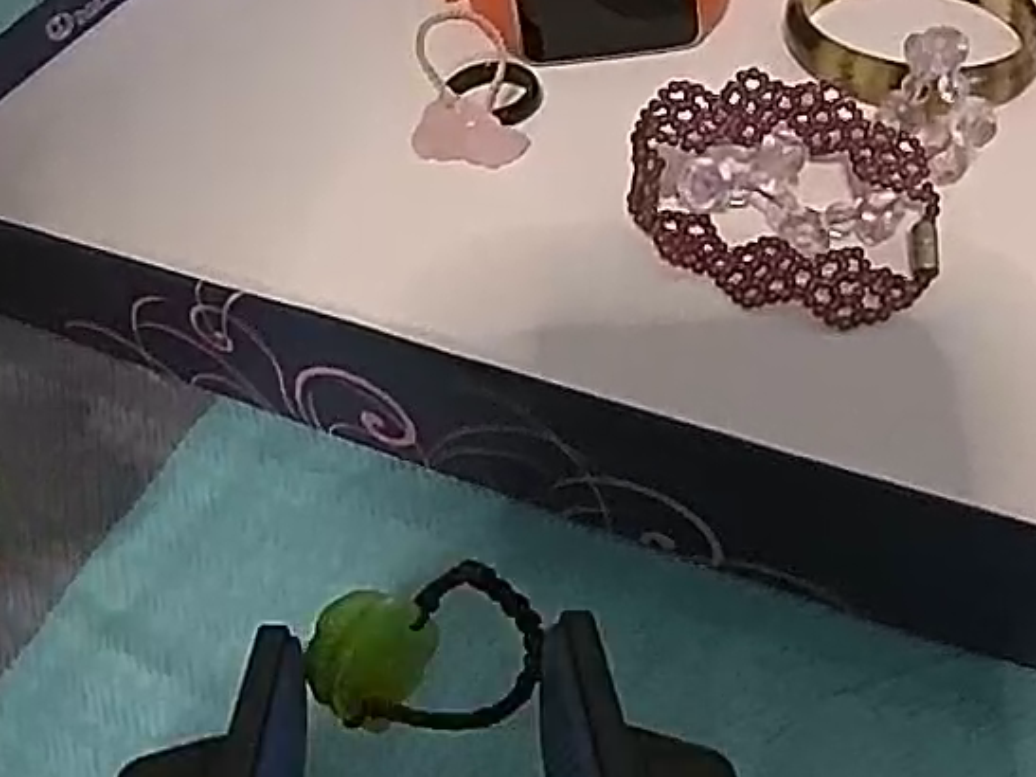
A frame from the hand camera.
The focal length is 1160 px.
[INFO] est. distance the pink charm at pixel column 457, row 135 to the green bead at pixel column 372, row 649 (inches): 6
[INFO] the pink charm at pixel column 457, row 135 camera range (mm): 245
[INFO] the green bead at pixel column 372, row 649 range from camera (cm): 12
